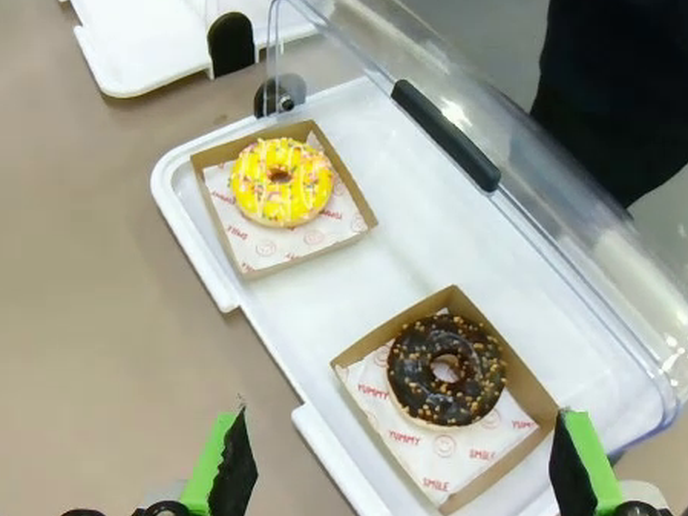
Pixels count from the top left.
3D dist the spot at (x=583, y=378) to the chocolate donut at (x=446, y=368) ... 135 mm
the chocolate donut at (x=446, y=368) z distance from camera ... 420 mm
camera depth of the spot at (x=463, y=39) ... 2231 mm
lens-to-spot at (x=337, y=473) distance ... 378 mm
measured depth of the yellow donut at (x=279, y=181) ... 507 mm
